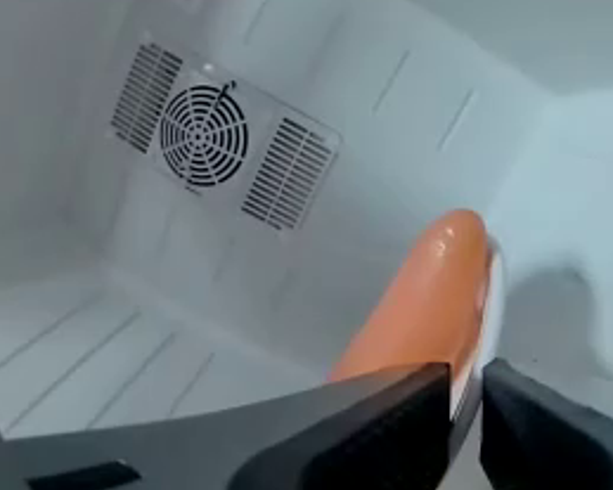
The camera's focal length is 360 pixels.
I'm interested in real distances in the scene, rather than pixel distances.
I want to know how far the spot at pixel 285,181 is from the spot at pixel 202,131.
Somewhere around 3.2 in.

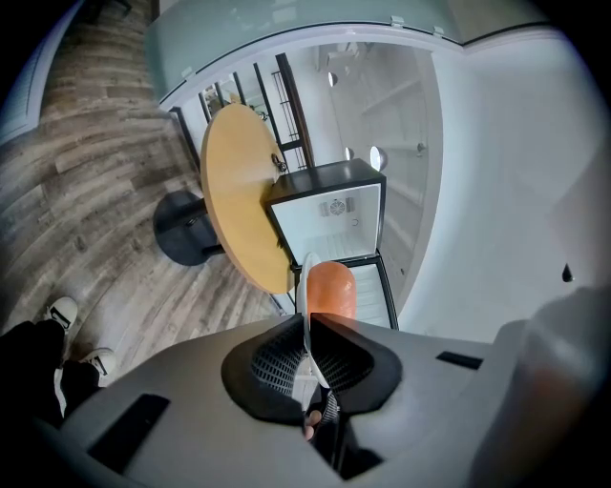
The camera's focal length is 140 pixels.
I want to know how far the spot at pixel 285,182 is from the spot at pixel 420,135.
Somewhere around 115.8 in.

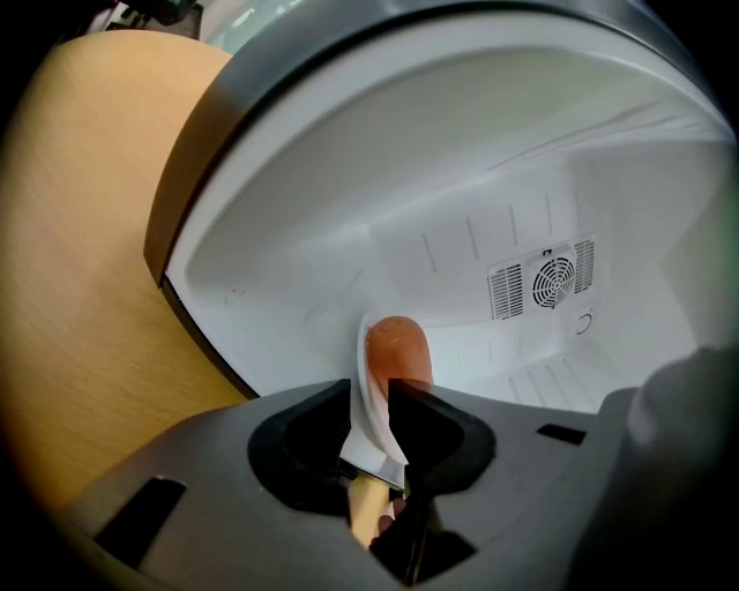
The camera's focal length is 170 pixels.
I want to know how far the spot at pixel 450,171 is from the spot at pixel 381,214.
Somewhere around 3.8 in.

